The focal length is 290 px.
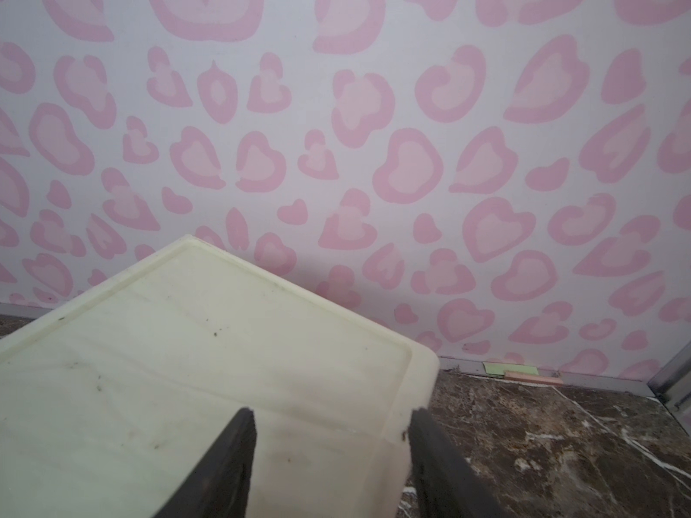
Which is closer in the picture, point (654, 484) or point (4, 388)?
point (4, 388)

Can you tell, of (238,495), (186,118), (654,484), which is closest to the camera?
(238,495)

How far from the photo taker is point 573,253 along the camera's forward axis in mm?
344

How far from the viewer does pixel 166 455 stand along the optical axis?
10.3 centimetres

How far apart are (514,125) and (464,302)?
0.204 metres

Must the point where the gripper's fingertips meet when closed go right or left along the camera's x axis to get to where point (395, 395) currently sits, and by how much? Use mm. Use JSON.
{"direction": "right", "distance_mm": 26}

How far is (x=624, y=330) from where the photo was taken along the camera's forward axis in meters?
0.396

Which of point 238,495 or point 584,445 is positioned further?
point 584,445

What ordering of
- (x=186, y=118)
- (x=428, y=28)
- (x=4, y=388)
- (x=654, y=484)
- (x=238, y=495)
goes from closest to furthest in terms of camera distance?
(x=238, y=495)
(x=4, y=388)
(x=428, y=28)
(x=186, y=118)
(x=654, y=484)

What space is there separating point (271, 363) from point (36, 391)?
98 mm

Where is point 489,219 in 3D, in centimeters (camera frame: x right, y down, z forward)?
(15.8, -4.1, 33.1)

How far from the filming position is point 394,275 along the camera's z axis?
14.88 inches

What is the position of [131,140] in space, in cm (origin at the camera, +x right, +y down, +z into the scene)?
(-23.9, -12.2, 31.1)

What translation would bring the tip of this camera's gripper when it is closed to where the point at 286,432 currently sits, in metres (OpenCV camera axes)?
(-0.018, 0.011, 0.016)

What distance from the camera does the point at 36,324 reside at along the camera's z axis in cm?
13.4

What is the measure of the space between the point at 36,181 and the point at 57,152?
0.193 feet

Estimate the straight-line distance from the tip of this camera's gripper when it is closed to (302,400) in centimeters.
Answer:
3.0

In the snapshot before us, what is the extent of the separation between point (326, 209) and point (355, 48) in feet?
0.481

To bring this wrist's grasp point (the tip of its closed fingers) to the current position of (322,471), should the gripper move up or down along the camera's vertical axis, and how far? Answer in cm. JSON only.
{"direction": "down", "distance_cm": 2.0}

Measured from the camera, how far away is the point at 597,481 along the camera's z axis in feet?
1.039

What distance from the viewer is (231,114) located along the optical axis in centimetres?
29.3

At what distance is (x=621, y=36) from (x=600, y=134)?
0.071 metres

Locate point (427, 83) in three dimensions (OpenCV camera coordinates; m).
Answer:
(0.074, -0.148, 0.269)

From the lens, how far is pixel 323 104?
28.3 cm

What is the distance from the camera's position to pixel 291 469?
102mm

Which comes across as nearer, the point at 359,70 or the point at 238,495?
the point at 238,495

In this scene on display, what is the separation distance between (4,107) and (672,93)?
0.651 metres
